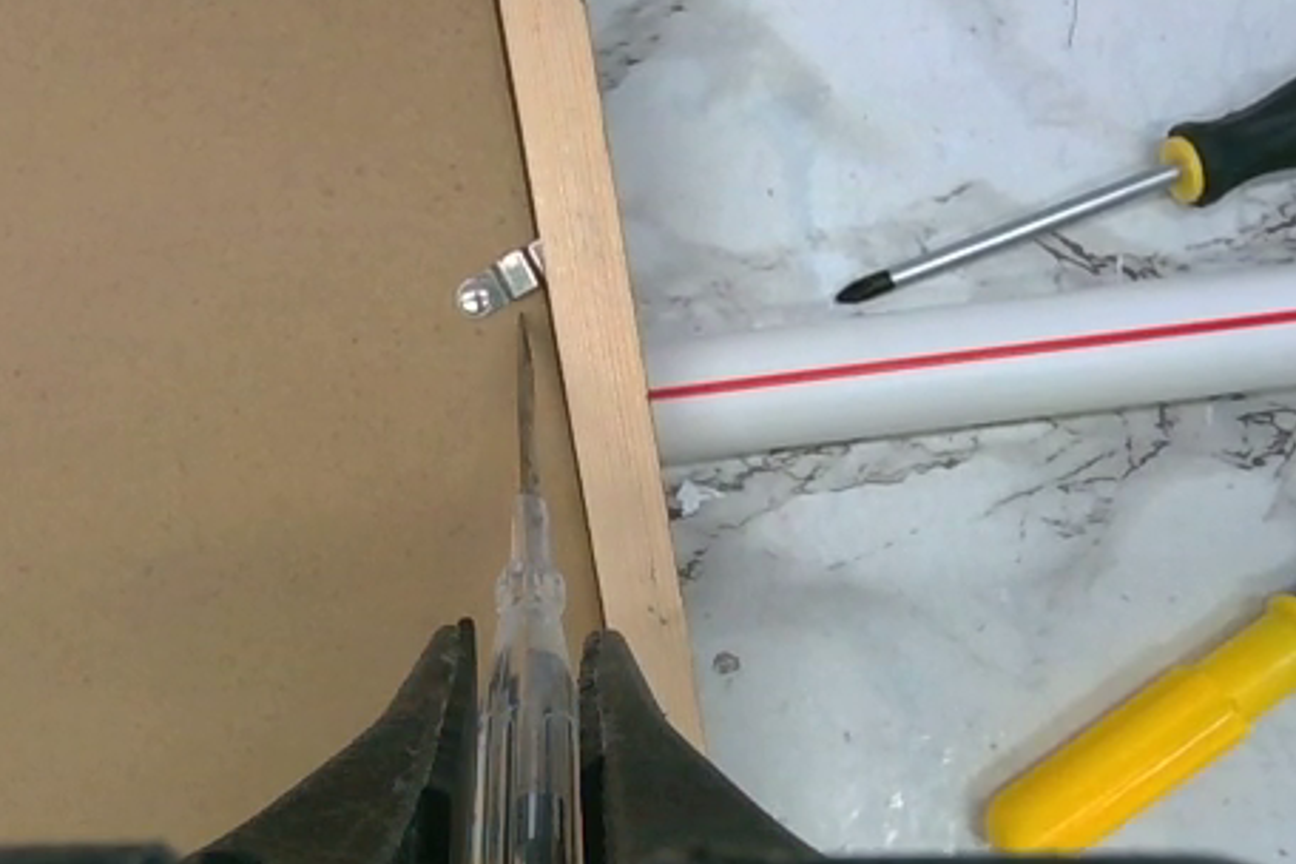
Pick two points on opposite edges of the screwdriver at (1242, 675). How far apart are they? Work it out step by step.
Physical size ~ 1.5 cm
Opposite edges: (1221, 645), (1265, 708)
Apparent size = sqrt((1265 - 1221)**2 + (708 - 645)**2) = 77 px
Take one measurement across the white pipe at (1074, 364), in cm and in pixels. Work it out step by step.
Physical size ~ 2.3 cm
Opposite edges: (1066, 297), (1080, 410)
Apparent size = sqrt((1080 - 1066)**2 + (410 - 297)**2) = 114 px
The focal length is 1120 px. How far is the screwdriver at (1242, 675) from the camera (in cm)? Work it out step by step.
Depth = focal length * physical size / apparent size = 1120 * 1.5 / 77 = 21.8 cm
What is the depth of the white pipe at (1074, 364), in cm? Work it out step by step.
Depth = focal length * physical size / apparent size = 1120 * 2.3 / 114 = 22.6 cm
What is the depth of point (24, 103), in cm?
20.8
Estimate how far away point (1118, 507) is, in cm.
24.3
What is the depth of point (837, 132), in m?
0.244
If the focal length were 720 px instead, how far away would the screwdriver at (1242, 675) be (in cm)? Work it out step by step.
Depth = focal length * physical size / apparent size = 720 * 1.5 / 77 = 14.0 cm
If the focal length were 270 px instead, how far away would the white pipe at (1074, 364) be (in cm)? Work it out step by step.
Depth = focal length * physical size / apparent size = 270 * 2.3 / 114 = 5.4 cm
